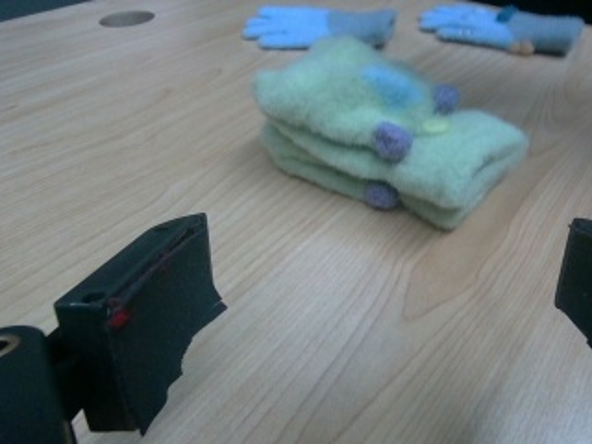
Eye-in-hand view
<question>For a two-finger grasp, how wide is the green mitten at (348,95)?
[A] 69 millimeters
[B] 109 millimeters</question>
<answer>A</answer>
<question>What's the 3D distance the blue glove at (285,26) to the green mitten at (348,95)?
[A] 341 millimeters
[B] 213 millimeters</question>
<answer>B</answer>
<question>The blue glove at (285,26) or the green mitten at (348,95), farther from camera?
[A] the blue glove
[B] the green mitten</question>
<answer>A</answer>
